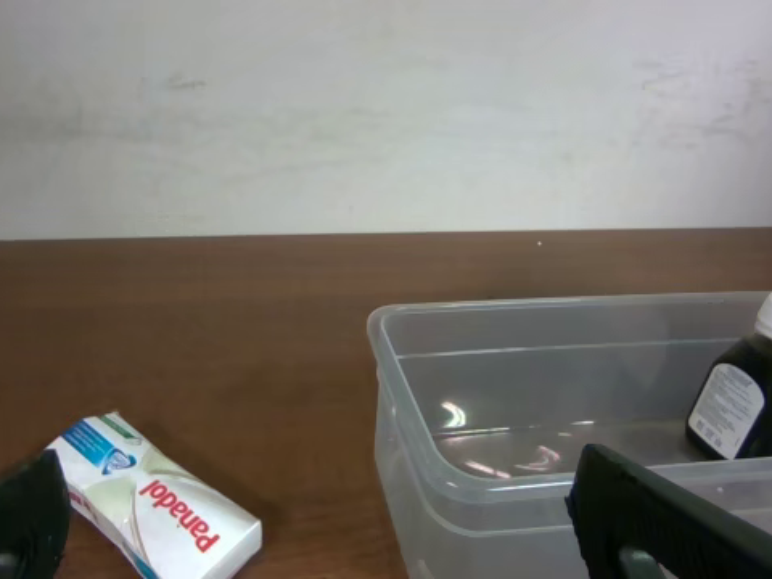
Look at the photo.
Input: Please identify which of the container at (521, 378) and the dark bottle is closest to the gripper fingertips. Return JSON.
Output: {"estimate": "container"}
